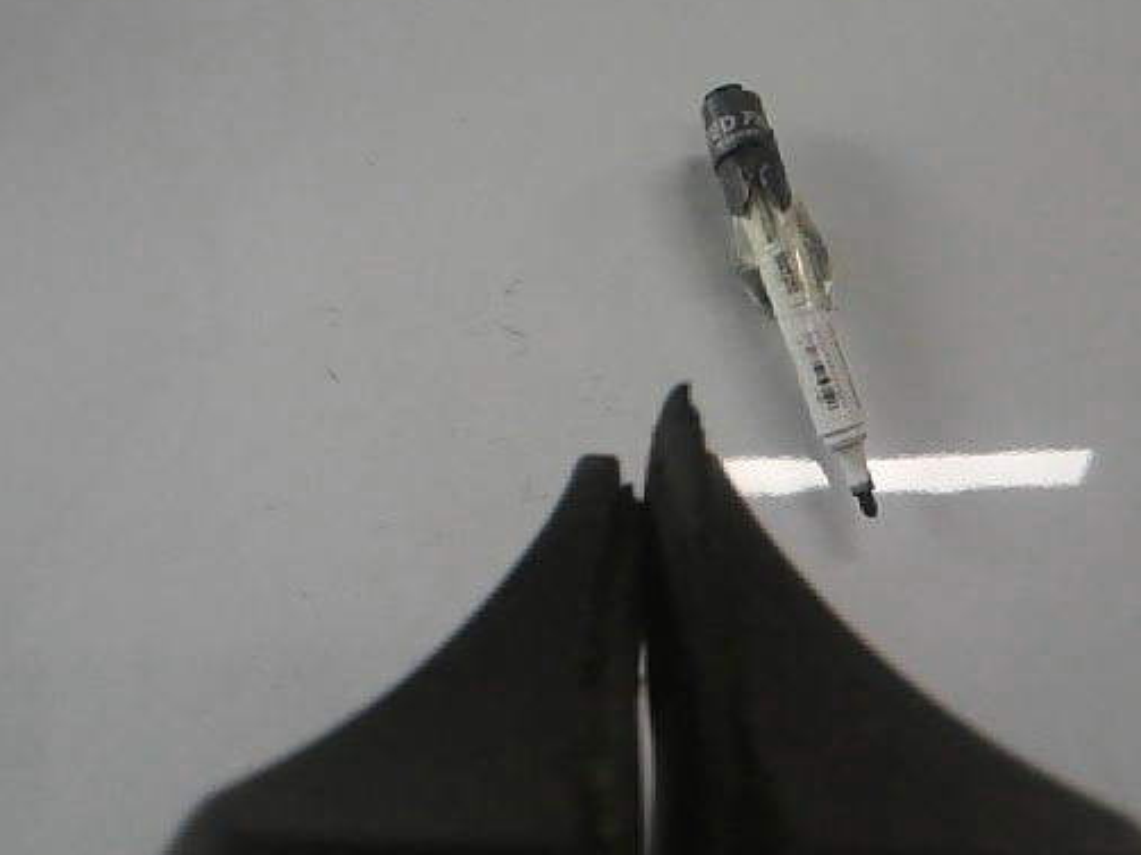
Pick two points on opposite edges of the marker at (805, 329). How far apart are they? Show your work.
Physical size ≈ 13.4 cm
Edges: (725, 87), (868, 516)
Size in pixels = √((868 − 725)² + (516 − 87)²) = 452 px
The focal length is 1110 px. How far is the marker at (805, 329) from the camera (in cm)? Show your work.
Depth = focal length × physical size ÷ size in pixels = 1110 × 13.4 ÷ 452 = 32.9 cm
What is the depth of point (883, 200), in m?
0.364
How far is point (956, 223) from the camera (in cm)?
36.2
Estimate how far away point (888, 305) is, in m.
0.356
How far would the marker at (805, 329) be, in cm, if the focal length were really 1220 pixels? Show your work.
Depth = focal length × physical size ÷ size in pixels = 1220 × 13.4 ÷ 452 = 36.2 cm
